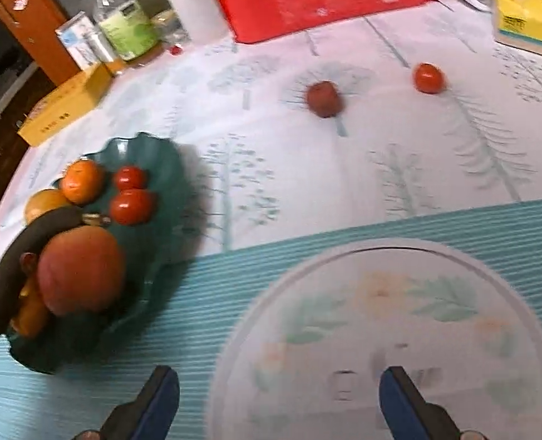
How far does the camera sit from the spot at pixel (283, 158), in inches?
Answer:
10.7 inches
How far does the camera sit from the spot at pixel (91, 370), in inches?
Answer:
8.4 inches
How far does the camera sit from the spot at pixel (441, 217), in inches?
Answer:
7.9 inches
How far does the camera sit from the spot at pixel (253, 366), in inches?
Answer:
7.2 inches
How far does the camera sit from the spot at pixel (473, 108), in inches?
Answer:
9.8 inches
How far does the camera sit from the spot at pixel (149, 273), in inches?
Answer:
8.3 inches
